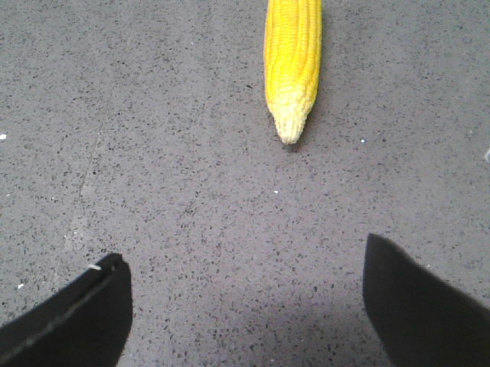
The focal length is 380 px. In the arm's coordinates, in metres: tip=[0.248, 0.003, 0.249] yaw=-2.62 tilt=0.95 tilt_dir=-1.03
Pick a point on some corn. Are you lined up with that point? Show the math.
Corn: at (293, 24)
Spot straight below the gripper: (258, 352)
Offset right in the picture ≈ 0.040 m
Offset up in the picture ≈ 0.249 m
Picture right, in the arm's axes = (cos(yaw), sin(yaw)) = (cos(-2.62), sin(-2.62)) = (-0.867, -0.498)
Picture up, in the arm's axes = (-sin(yaw), cos(yaw)) = (0.498, -0.867)
Move = offset right × picture right + offset up × picture up = 0.040 × (-0.867, -0.498) + 0.249 × (0.498, -0.867) = (0.089, -0.236) m
New position = tip + move = (0.248, 0.003) + (0.089, -0.236) = (0.337, -0.233) m
Length of the move = √(0.089² + (-0.236)²) = 0.252 m
Lined up (within 0.02 m)? 0.252 ≥ 0.02, so no
